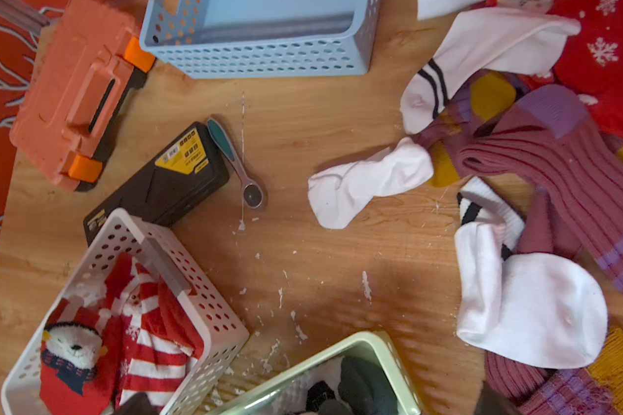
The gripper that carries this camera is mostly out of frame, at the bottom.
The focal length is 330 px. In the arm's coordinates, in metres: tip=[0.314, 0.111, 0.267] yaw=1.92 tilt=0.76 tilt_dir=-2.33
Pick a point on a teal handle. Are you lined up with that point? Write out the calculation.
Teal handle: at (215, 130)
Spot straight below the gripper: (420, 328)
Error right in the image ≈ -0.251 m
Error up in the image ≈ 0.231 m
Image right, in the arm's axes = (cos(yaw), sin(yaw)) = (cos(1.92), sin(1.92)) = (-0.342, 0.940)
Image up, in the arm's axes = (-sin(yaw), cos(yaw)) = (-0.940, -0.342)
Move = error right * image right + error up * image up = -0.251 * (-0.342, 0.940) + 0.231 * (-0.940, -0.342) = (-0.131, -0.315) m
Goal = tip + move = (0.314, 0.111) + (-0.131, -0.315) = (0.183, -0.204) m
Distance to move = sqrt((-0.131)^2 + (-0.315)^2) = 0.341 m
Lined up (within 0.02 m)? 0.341 >= 0.02, so no
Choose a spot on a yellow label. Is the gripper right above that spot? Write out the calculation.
Yellow label: at (182, 158)
Spot straight below the gripper: (420, 328)
Error right in the image ≈ -0.292 m
Error up in the image ≈ 0.195 m
Image right, in the arm's axes = (cos(yaw), sin(yaw)) = (cos(1.92), sin(1.92)) = (-0.342, 0.940)
Image up, in the arm's axes = (-sin(yaw), cos(yaw)) = (-0.940, -0.342)
Move = error right * image right + error up * image up = -0.292 * (-0.342, 0.940) + 0.195 * (-0.940, -0.342) = (-0.083, -0.341) m
Goal = tip + move = (0.314, 0.111) + (-0.083, -0.341) = (0.231, -0.230) m
Distance to move = sqrt((-0.083)^2 + (-0.341)^2) = 0.351 m
Lined up (within 0.02 m)? 0.351 >= 0.02, so no
